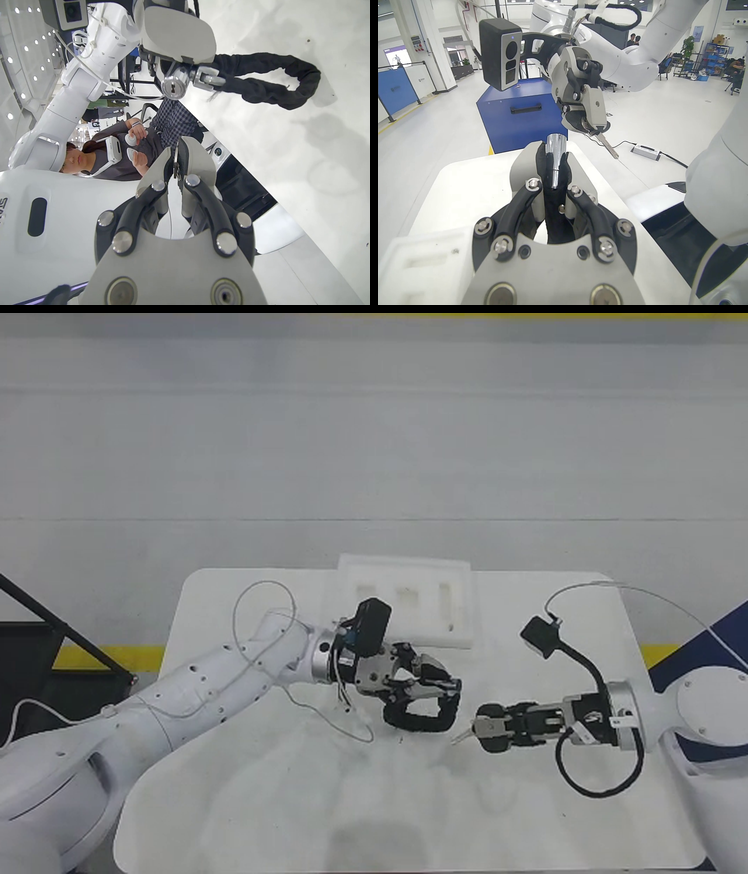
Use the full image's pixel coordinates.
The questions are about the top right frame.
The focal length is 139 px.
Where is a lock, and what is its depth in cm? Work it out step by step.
Location: (556, 147)
Endpoints: (553, 188), (556, 133)
Apparent span = √((556 - 553)² + (188 - 133)²) = 55 px
Actual span ≈ 4.9 cm
Depth = focal length × actual span / apparent span = 139 × 4.9 / 55 = 12.4 cm
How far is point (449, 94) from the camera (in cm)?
469.0
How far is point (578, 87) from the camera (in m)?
0.162
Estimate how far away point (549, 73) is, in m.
0.212
